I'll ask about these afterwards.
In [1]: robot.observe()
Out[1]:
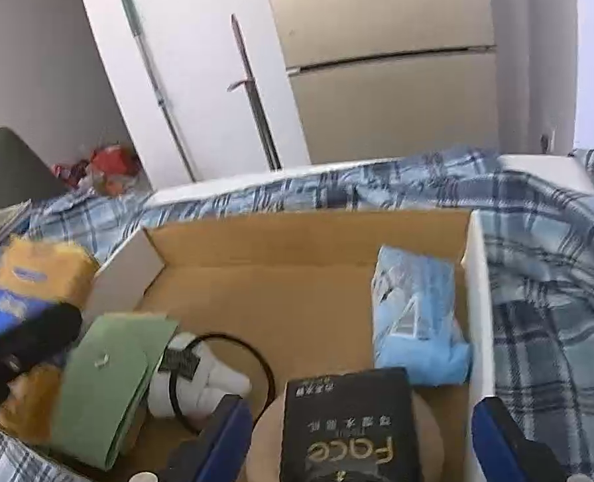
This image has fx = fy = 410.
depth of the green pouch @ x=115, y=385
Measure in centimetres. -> 18.7 cm
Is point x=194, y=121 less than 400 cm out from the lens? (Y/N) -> Y
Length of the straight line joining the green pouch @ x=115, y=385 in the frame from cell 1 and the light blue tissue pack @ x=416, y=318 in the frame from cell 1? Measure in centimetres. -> 15.3 cm
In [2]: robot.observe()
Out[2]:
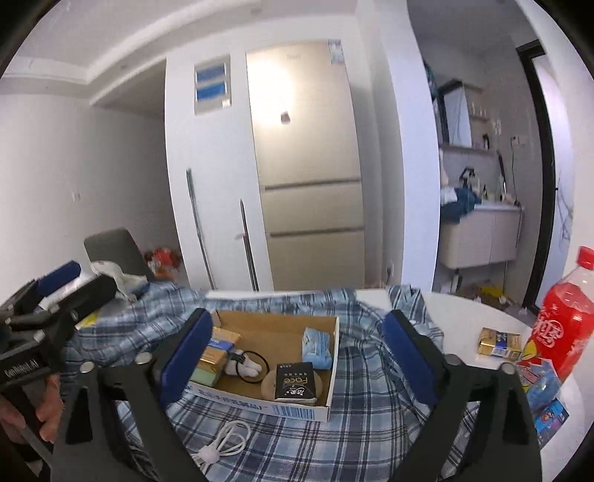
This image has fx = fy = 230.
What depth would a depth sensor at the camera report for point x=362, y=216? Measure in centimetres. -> 114.0 cm
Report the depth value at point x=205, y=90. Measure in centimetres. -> 142.9 cm
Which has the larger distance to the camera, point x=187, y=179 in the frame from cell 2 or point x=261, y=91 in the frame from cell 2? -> Point x=187, y=179 in the frame from cell 2
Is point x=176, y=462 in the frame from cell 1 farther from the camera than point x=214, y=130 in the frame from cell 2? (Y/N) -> N
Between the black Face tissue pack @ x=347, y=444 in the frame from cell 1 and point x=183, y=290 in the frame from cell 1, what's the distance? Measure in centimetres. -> 19.7 cm
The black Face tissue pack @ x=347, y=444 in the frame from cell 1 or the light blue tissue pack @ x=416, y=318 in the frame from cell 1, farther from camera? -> The light blue tissue pack
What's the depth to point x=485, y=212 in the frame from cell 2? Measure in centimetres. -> 107.0 cm
